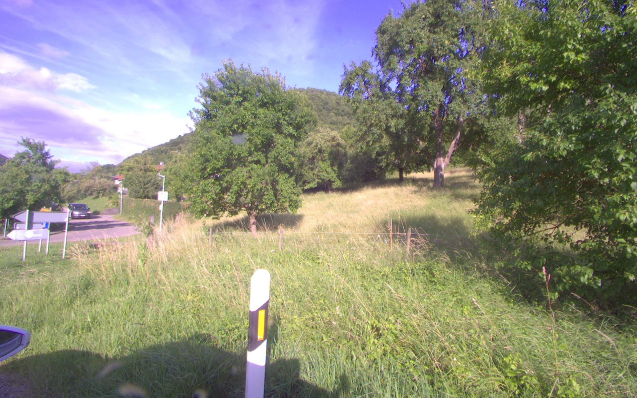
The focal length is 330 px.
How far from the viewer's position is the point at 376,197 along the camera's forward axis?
27.9m

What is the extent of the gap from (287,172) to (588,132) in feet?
44.8

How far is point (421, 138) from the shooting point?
2979 cm

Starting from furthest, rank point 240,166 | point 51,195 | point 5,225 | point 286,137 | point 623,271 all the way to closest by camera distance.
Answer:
point 51,195 > point 5,225 > point 286,137 > point 240,166 > point 623,271

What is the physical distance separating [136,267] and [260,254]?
260cm

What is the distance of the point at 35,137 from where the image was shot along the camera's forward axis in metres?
24.0

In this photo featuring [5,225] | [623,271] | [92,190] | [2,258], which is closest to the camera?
[623,271]

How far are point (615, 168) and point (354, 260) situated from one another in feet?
15.5

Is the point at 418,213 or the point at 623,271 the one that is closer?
the point at 623,271

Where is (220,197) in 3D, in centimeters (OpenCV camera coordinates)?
(-487, -34, 1611)

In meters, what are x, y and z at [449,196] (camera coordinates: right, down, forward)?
(8.47, -0.52, 21.10)

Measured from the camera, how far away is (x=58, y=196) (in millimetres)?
23673

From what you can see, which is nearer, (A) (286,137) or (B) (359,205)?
(A) (286,137)

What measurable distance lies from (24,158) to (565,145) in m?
31.2

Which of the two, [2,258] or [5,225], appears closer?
[2,258]

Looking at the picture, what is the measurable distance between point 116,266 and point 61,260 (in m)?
6.03

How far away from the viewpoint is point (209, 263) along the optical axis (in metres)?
7.21

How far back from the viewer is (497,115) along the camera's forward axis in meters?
5.52

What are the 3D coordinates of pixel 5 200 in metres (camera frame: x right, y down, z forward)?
(-20.46, -0.32, 21.26)

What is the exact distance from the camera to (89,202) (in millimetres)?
61669

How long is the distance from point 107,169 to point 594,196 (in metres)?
87.8

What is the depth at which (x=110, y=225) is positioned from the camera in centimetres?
3144

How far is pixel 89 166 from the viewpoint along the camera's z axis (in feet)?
232
